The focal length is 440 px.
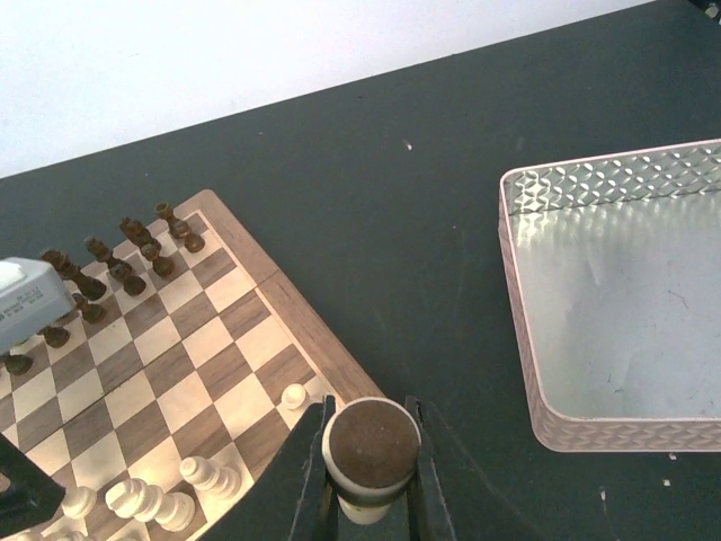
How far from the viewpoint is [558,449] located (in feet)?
0.755

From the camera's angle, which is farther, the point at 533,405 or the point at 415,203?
the point at 415,203

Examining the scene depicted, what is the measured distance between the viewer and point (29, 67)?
511 mm

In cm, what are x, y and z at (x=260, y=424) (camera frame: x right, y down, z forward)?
(-5.6, 8.9, 25.7)

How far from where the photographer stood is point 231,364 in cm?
28.6

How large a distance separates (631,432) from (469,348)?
0.100 m

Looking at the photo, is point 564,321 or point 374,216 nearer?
point 564,321

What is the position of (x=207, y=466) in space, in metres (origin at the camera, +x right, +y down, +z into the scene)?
(-0.073, 0.096, 0.217)

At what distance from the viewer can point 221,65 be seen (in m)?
0.527

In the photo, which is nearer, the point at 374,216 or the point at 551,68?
the point at 374,216

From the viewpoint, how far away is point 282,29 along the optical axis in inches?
19.73

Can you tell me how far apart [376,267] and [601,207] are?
0.168 m

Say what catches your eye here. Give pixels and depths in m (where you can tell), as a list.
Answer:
- desk (428, 225): 0.349 m
- silver tray (530, 293)

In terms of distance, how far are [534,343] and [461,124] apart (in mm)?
235

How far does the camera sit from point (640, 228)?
29.9 cm

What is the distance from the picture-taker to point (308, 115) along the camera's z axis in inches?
19.25

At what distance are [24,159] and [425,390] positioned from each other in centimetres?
64.6

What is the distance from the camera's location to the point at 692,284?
267mm
